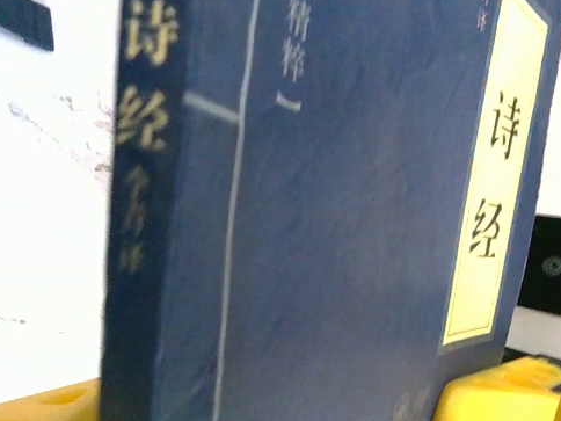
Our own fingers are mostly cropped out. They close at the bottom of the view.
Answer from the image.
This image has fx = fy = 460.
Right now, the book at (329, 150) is 5.5 centimeters from the gripper tips.
